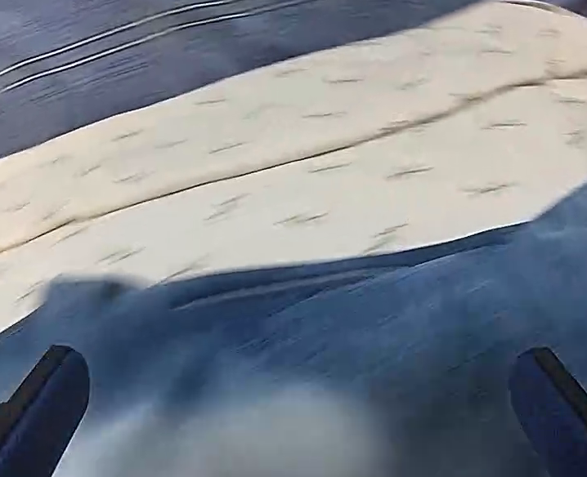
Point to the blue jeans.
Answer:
(544, 316)

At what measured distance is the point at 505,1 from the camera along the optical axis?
39.1 cm

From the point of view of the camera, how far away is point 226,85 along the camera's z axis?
0.40 metres

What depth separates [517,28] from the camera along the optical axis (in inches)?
14.02

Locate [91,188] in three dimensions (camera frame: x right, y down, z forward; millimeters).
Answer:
(-151, -36, 351)

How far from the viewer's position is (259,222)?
29.6cm

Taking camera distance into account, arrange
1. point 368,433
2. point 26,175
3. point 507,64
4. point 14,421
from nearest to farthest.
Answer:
1. point 14,421
2. point 368,433
3. point 507,64
4. point 26,175

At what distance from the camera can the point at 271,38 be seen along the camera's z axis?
0.40 meters

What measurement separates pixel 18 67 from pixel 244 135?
21.3 cm

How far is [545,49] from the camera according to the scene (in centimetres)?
33.0

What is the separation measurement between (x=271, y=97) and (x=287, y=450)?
0.28 m

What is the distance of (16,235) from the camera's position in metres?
0.34

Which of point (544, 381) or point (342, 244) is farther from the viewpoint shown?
point (342, 244)

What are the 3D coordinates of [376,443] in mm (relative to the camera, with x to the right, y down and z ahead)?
(29, 73, 166)

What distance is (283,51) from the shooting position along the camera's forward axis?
40.8cm

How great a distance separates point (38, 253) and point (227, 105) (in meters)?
0.18

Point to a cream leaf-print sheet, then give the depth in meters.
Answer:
[298, 153], 0.327 meters

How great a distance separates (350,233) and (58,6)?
1.004 feet

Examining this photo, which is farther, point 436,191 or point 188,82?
point 188,82
